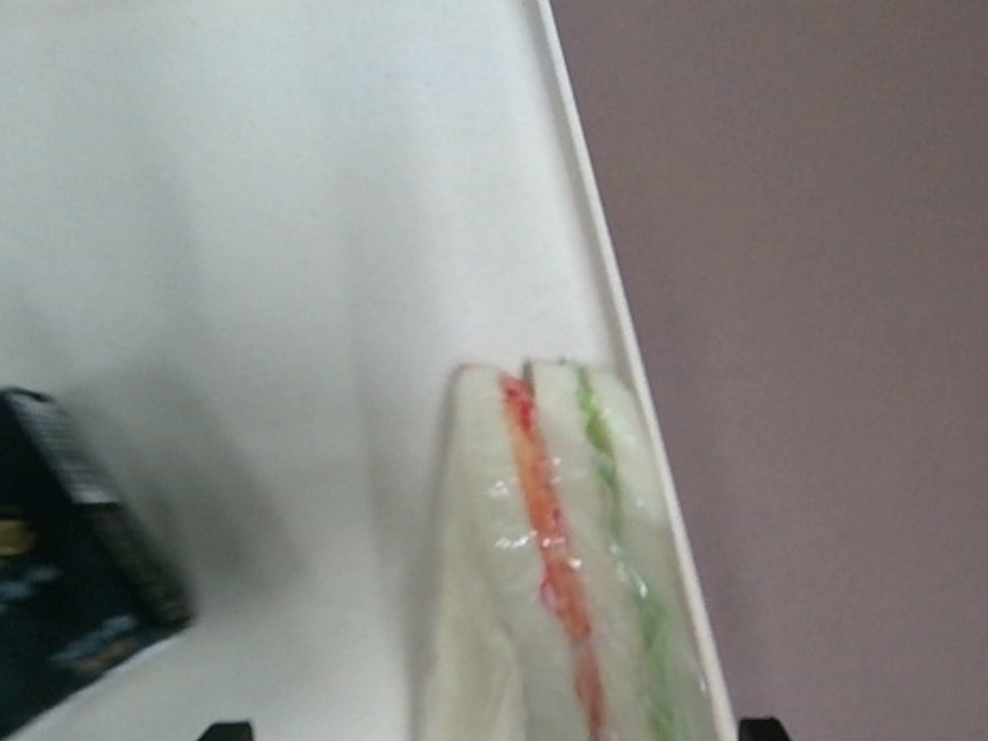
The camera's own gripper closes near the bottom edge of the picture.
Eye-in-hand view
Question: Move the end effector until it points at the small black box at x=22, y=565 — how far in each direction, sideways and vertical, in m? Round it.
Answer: left by 0.12 m; up by 0.02 m

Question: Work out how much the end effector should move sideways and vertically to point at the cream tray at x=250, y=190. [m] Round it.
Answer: left by 0.08 m; up by 0.12 m

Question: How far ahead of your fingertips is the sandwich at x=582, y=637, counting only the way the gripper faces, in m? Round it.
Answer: around 0.09 m

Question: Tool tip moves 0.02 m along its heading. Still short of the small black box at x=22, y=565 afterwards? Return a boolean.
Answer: true

